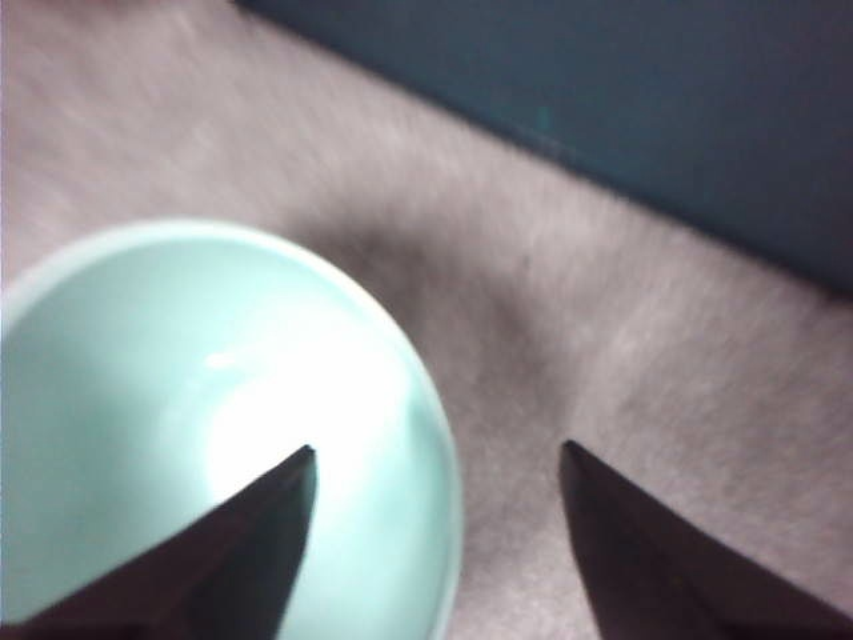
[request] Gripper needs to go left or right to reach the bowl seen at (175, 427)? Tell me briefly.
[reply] The bowl seen at (175, 427)? left.
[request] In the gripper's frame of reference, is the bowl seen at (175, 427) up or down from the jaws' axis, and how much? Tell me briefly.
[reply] Shift 2.0 centimetres down.
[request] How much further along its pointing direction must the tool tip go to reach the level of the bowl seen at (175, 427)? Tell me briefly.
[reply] The bowl seen at (175, 427) is 4.7 centimetres ahead.
